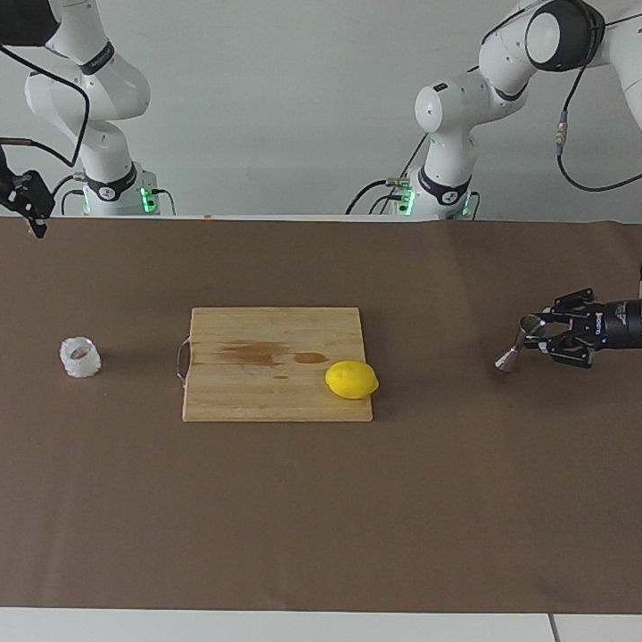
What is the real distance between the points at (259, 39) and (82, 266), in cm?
86.2
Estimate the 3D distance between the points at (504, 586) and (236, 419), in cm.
47.8
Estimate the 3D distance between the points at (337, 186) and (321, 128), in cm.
24.8
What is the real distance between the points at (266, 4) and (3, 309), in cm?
105.1
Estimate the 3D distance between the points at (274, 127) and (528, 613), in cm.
148.4
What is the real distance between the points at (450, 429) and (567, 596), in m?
0.288
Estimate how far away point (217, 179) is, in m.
1.943
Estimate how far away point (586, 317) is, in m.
0.869
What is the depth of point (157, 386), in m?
0.993
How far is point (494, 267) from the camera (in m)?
1.168
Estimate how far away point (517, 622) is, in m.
0.774
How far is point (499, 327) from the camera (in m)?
1.074
